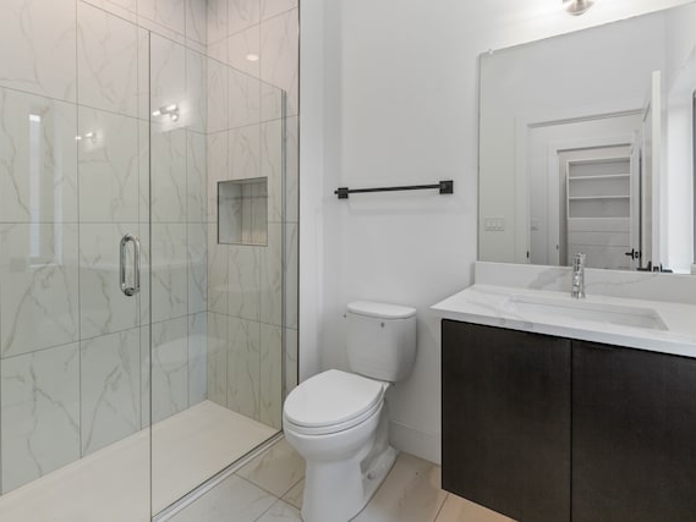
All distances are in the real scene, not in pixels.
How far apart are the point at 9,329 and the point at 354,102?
1.94 m

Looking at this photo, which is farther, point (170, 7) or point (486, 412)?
point (170, 7)

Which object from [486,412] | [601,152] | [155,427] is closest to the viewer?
[486,412]

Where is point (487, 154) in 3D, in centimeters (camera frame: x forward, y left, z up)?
(168, -62, 48)

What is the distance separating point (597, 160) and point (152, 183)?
213 cm

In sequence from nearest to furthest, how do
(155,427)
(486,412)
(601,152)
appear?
(486,412) → (601,152) → (155,427)

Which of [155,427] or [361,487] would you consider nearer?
[361,487]

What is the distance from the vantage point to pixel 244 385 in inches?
87.2

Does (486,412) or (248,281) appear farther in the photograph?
(248,281)

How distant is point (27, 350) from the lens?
168 cm

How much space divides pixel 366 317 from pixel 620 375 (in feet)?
3.41

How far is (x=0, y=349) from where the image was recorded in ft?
5.25

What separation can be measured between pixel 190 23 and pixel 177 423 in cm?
246

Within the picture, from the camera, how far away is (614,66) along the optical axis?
1427 millimetres

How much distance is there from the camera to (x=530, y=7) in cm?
158

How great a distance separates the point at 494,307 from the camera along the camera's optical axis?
128 cm

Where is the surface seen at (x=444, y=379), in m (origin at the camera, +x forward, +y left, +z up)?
(1.23, -0.32, -0.39)

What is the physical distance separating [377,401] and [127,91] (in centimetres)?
203

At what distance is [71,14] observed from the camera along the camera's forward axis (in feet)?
5.93

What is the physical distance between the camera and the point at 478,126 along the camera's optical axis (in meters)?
1.69

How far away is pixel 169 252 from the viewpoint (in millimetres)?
2117

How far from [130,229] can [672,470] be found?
2.30m

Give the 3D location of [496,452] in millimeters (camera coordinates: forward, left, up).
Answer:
(1146, -451, -586)
